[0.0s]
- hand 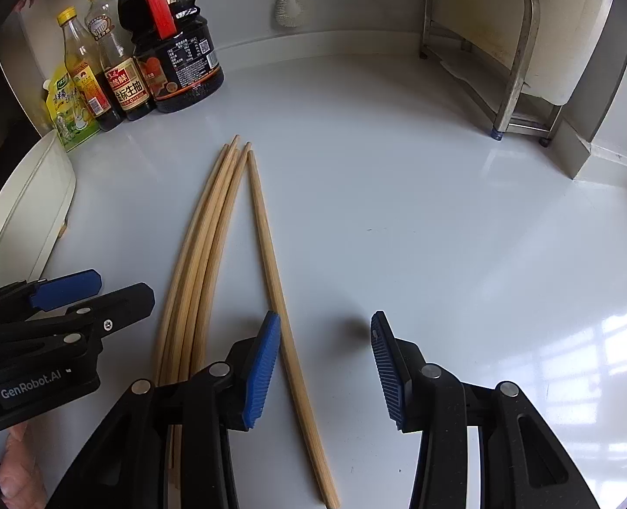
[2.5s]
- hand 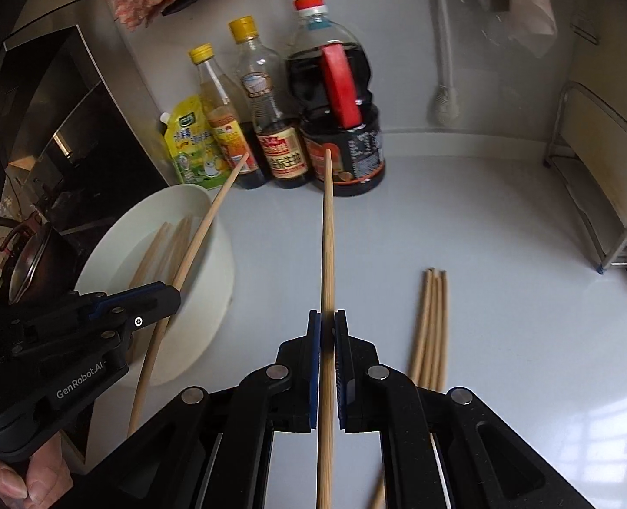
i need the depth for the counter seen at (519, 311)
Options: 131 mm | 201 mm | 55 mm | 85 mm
201 mm
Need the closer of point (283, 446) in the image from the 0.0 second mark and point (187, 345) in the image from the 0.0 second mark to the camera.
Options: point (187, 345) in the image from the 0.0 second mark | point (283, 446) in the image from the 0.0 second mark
point (283, 446) in the image from the 0.0 second mark
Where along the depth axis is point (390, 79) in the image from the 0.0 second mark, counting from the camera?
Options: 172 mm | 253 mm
253 mm
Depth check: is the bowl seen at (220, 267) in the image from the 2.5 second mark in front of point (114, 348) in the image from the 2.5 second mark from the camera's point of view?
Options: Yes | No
No
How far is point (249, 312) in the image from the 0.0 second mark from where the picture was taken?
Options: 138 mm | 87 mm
138 mm
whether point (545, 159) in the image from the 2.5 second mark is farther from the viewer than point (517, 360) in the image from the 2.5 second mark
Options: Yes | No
Yes
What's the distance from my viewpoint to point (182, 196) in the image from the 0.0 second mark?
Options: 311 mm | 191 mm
191 mm
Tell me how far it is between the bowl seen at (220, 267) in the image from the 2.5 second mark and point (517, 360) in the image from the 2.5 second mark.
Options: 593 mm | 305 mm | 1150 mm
305 mm
